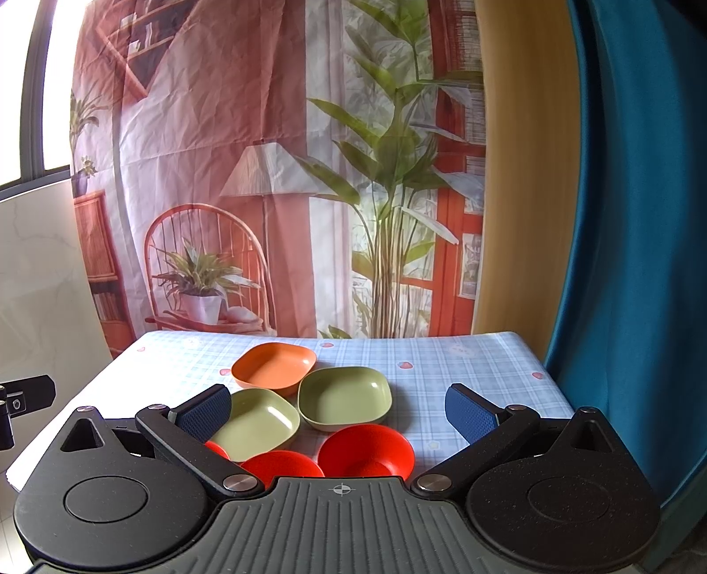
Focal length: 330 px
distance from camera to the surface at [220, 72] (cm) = 61.3
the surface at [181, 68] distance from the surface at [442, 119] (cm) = 66.7
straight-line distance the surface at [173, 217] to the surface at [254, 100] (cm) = 37.6
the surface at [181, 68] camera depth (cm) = 61.4
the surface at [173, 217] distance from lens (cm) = 78.8
